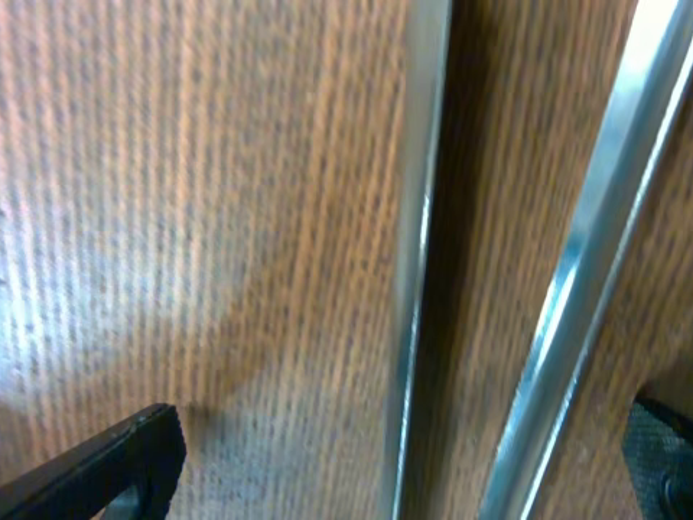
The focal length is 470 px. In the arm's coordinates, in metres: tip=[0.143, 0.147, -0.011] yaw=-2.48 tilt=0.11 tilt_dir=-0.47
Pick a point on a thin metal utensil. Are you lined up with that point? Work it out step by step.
Thin metal utensil: at (670, 26)
Going straight down, the gripper lands at: (403, 417)
Gap right in the image ≈ 0.040 m
Gap up in the image ≈ 0.074 m
Image right, in the arm's axes = (cos(yaw), sin(yaw)) = (cos(-2.48), sin(-2.48)) = (-0.789, -0.614)
Image up, in the arm's axes = (-sin(yaw), cos(yaw)) = (0.614, -0.789)
Move = gap right × image right + gap up × image up = 0.040 × (-0.789, -0.614) + 0.074 × (0.614, -0.789) = (0.014, -0.083) m
Target = tip + move = (0.143, 0.147) + (0.014, -0.083) = (0.157, 0.064) m
Distance to move = √(0.014² + (-0.083)²) = 0.084 m
Lined up (within 0.02 m)? 0.084 ≥ 0.02, so no
